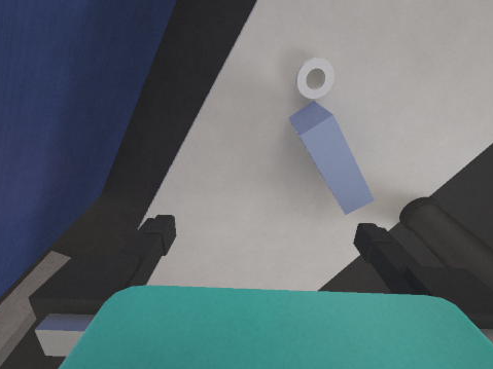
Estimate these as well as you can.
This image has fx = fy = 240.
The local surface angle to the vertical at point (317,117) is 1 degree.
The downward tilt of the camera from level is 62 degrees.
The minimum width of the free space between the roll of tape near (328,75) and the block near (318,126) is 0.007 m.
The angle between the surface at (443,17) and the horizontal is 0 degrees.
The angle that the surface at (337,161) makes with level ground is 0 degrees.
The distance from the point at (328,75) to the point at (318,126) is 0.114 m.
